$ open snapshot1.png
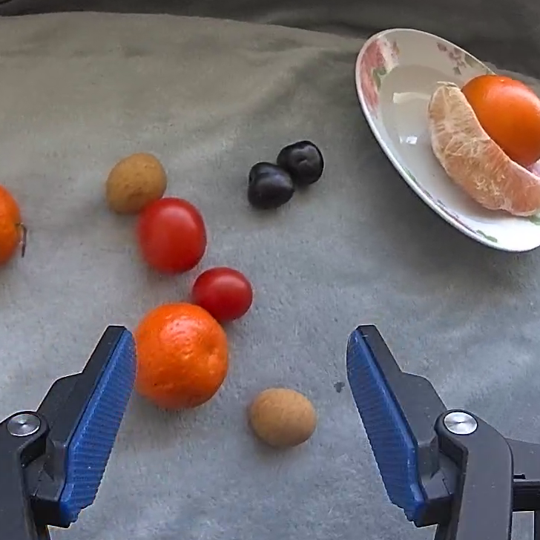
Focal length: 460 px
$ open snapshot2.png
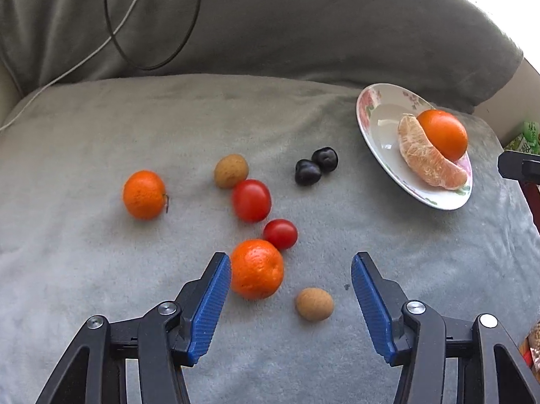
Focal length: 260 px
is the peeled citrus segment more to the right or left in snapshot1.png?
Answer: Right
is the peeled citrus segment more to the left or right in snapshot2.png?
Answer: Right
